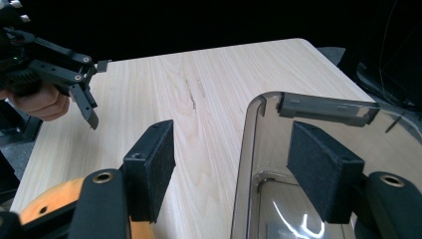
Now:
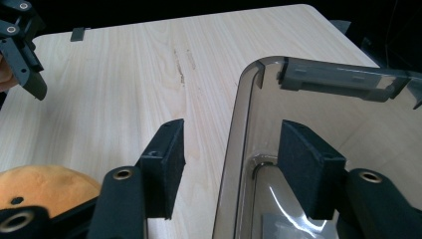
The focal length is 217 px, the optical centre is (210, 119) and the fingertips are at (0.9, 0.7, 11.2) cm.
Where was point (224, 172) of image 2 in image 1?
[238, 182]
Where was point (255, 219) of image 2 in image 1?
[260, 227]
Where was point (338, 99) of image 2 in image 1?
[326, 124]
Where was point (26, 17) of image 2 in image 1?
[86, 66]
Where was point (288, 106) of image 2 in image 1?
[286, 129]
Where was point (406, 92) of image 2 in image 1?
[378, 119]
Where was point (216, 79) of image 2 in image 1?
[224, 105]
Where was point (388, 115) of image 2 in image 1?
[367, 137]
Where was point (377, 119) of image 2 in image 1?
[360, 140]
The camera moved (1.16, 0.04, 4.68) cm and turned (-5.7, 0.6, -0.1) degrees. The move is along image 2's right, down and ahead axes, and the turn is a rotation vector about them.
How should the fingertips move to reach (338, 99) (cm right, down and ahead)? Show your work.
Match in image 1: (326, 124)
Lens distortion: small
Corrected for the turn = (326, 124) rotated by (5.7, -0.6, 0.1) degrees = (323, 103)
Parallax in x = 323 - 338 = -15 px
Pixels from centre = 323 - 210 = 113 px
Depth = (focal length × move right - pixels from centre × move ahead) / parallax = (217 × 1.16 - 113 × 4.68) / (-15) = (251.72 - 528.84) / (-15) = -277.12 / (-15) = 18.5 cm
Right of the camera = (x - centre x) × depth / focal length = (338 - 210) × 18.5 / 217 = 10.9 cm
Down from the camera = (y - centre y) × depth / focal length = (99 - 119) × 18.5 / 217 = -1.7 cm
Offset = (right, down, depth) - fingertips = (10.9, -1.7, 18.5) - (0.9, 0.7, 11.2) = (10.0, -2.4, 7.3) cm
If I closed now, would that point be between the fingertips? no
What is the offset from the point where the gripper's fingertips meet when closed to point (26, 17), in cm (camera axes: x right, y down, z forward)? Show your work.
Match in image 1: (86, 66)
Lens distortion: small
Corrected for the turn = (86, 66) rotated by (5.7, -0.6, 0.1) degrees = (79, 42)
Parallax in x = 79 - 26 = 53 px
Pixels from centre = 79 - 210 = -131 px
Depth = (focal length × move right - pixels from centre × move ahead) / parallax = (217 × 1.16 - (-131) × 4.68) / 53 = (251.72 - (-613.08)) / 53 = 864.8 / 53 = 16.3 cm
Right of the camera ≈ -14.0 cm
Down from the camera ≈ -7.7 cm
Offset = (right, down, depth) - fingertips = (-14.0, -7.7, 16.3) - (0.9, 0.7, 11.2) = (-14.9, -8.4, 5.1) cm
If I closed now, would that point be between the fingertips? no
